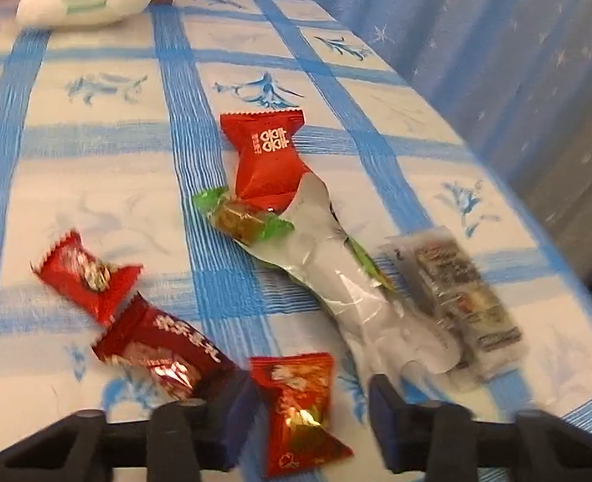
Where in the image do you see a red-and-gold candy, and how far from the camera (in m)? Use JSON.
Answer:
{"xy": [299, 413], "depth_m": 0.144}

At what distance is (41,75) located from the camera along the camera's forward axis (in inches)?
10.75

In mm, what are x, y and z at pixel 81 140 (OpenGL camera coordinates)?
(-121, 58, -239)

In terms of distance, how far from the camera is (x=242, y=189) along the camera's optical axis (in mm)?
240

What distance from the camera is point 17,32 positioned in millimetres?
308

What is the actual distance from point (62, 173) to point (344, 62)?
0.287m

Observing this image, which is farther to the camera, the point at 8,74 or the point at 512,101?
the point at 512,101

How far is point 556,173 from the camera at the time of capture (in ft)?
3.195

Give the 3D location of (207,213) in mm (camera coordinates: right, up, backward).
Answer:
(-42, 13, -216)

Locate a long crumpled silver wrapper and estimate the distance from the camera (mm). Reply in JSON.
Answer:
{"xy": [358, 288], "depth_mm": 192}

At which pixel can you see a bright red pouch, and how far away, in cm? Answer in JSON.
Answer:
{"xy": [265, 152], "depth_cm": 24.2}

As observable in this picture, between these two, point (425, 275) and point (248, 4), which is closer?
point (425, 275)

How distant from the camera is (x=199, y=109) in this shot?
11.38 inches

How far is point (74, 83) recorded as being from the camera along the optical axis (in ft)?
0.902

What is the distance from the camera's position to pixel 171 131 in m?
0.265

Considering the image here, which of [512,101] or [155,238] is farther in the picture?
[512,101]

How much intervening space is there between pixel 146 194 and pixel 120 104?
86mm

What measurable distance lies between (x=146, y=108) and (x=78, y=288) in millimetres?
150

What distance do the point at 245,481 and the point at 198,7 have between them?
43.6 cm

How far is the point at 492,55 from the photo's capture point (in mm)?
733
